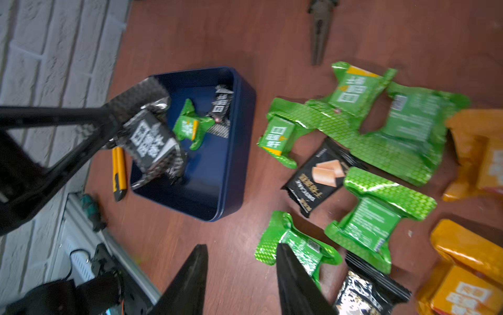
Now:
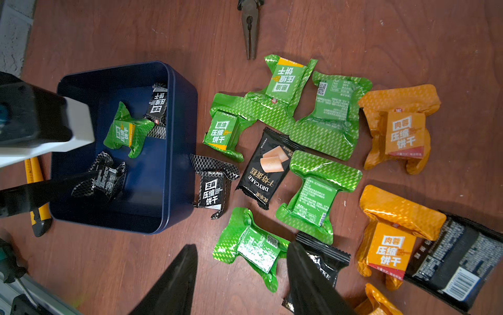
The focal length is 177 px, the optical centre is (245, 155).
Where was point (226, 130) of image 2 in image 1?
[282, 136]
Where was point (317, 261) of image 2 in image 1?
[369, 288]
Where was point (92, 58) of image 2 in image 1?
[167, 58]
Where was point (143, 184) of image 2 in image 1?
[199, 174]
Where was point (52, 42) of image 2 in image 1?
[138, 43]
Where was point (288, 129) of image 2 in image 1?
[349, 142]
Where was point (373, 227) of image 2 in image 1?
[446, 269]
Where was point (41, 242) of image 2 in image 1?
[118, 206]
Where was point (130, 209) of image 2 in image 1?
[187, 194]
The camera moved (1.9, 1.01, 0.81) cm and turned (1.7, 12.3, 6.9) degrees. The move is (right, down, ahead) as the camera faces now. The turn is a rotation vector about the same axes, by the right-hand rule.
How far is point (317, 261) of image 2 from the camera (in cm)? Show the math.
Match in image 1: (369, 288)
Lens distortion: small, but non-square pixels can throw off triangulation
Depth ≈ 18.1 cm
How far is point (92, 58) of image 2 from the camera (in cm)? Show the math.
Match in image 1: (167, 58)
Lens distortion: small, but non-square pixels can throw off triangulation
Depth ≈ 30.8 cm
